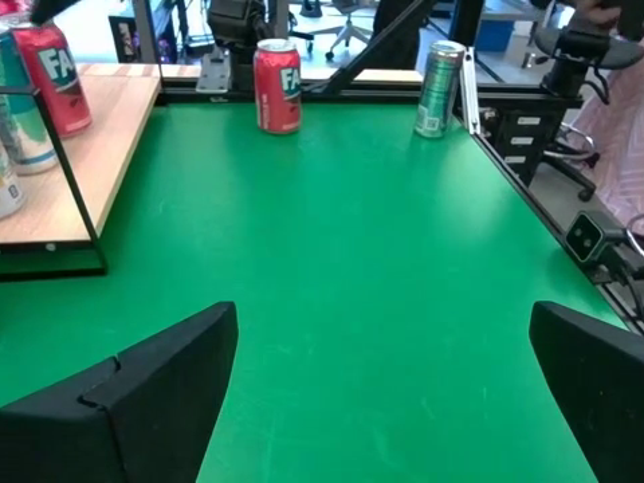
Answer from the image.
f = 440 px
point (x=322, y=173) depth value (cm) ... 58.8
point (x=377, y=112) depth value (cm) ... 75.6
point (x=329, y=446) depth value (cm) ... 30.6
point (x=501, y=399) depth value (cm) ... 34.0
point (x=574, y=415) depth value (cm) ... 8.7
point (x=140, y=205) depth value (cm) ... 51.5
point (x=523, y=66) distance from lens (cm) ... 337.0
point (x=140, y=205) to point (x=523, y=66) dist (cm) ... 364.8
